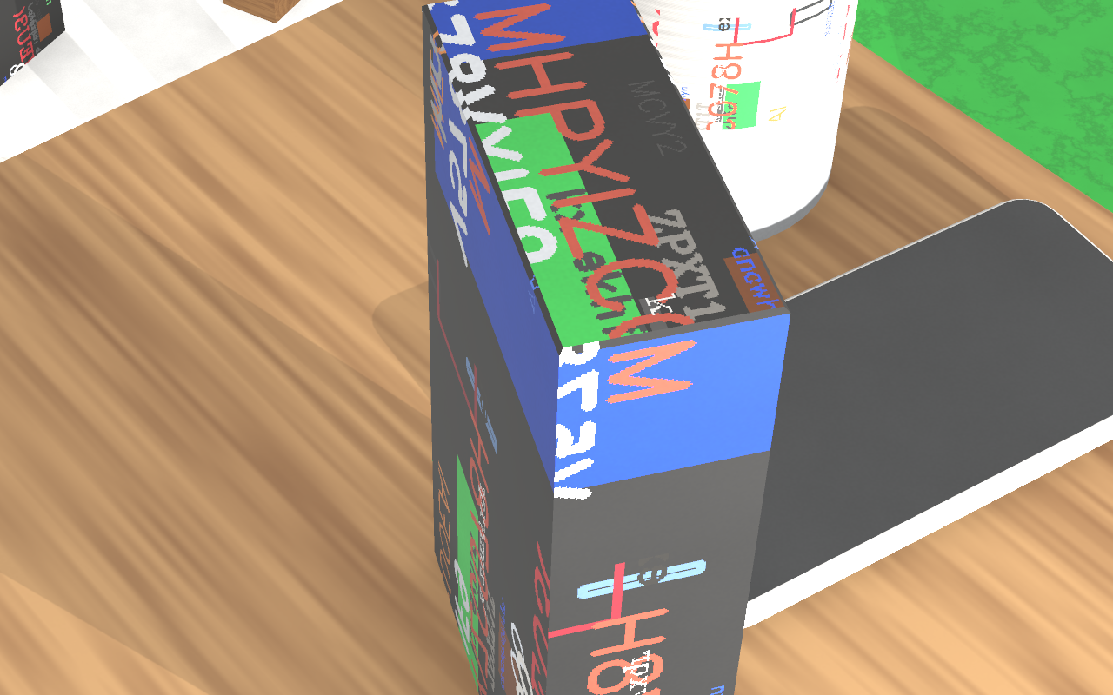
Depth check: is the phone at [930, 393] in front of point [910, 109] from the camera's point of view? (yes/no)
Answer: yes
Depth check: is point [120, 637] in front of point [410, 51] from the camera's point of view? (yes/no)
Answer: yes
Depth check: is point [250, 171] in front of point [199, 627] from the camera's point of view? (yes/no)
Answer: no
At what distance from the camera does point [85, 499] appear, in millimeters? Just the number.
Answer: 488
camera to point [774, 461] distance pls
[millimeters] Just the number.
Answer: 490
